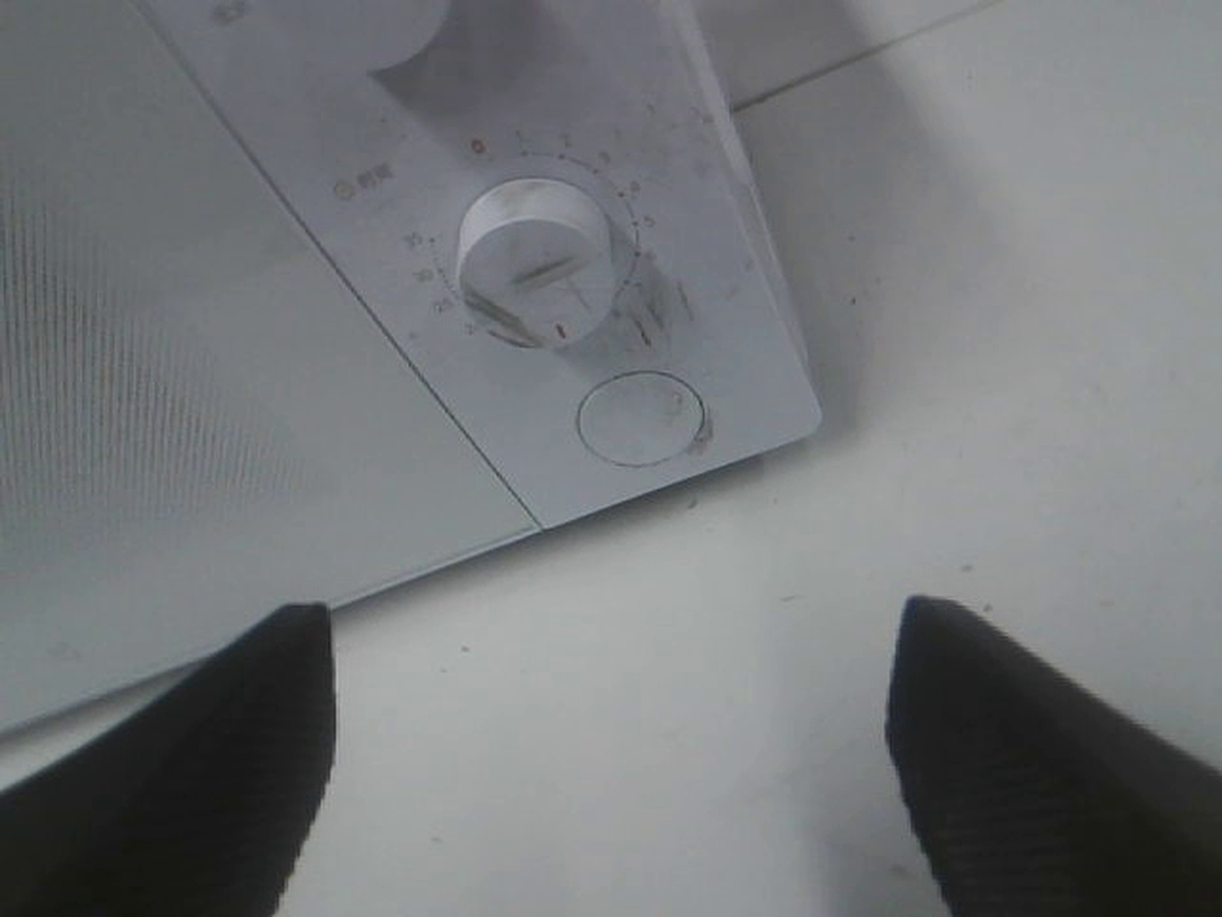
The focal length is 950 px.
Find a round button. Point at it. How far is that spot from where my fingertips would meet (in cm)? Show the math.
Where the fingertips would meet: at (612, 669), depth: about 12.0 cm
Round button: at (642, 419), depth: about 26.6 cm
Forward = object depth - fingertip depth = 26.6 - 12.0 = 14.6 cm
Right of the fingertips: about 0.9 cm
Down from the fingertips: about -3.2 cm
Total distance = sqrt(forward^2 + right^2 + down^2) = sqrt(14.6^2 + 0.9^2 + (-3.2)^2) = 15.0 cm
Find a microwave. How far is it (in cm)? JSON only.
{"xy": [384, 287], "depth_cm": 23.4}
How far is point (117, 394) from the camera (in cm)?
25.5
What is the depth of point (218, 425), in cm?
26.3
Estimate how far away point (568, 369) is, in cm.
25.3
